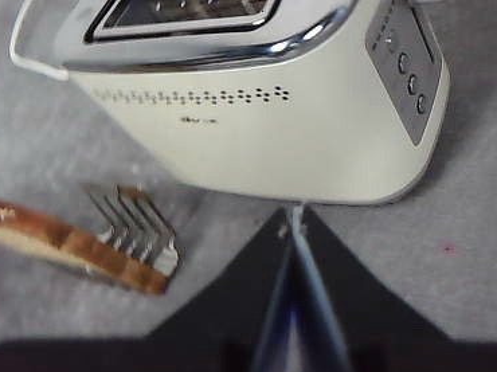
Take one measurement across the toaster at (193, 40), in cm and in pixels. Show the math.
Real size ≈ 28.4 cm
Edges: (57, 35), (441, 51)
Apparent size = √((441 − 57)² + (51 − 35)²) = 384 px
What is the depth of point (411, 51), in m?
0.40
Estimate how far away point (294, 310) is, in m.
0.12
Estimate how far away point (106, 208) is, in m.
0.59
